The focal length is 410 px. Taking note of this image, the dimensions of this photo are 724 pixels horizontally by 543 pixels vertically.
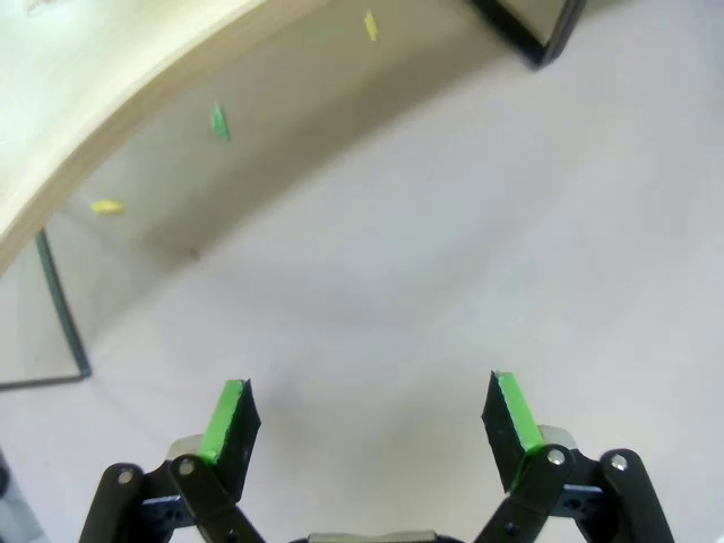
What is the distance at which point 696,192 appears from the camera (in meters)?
0.22

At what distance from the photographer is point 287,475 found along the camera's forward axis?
9.52 inches

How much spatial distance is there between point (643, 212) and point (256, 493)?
12.65 inches

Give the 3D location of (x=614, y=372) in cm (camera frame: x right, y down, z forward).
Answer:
(16.0, 6.0, 22.3)

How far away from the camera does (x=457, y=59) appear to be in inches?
9.90

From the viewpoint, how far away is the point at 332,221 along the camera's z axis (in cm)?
25.2

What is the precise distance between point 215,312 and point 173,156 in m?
0.12

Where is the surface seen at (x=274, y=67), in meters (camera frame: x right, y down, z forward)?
(-0.065, -0.153, 0.267)

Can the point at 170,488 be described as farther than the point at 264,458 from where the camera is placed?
No

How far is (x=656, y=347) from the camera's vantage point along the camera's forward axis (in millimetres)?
221

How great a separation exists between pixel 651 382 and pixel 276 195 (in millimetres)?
278

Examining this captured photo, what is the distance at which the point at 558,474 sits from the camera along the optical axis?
0.286 feet

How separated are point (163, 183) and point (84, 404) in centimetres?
18.7

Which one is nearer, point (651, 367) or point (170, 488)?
point (170, 488)

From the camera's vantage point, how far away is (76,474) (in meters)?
0.26

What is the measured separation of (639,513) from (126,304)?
31.1 cm

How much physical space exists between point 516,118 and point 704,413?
0.825 ft

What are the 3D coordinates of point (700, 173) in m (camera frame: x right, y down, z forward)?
(0.251, -0.078, 0.224)

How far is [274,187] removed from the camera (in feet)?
0.85

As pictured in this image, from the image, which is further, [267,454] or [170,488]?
[267,454]

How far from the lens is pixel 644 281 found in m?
0.23
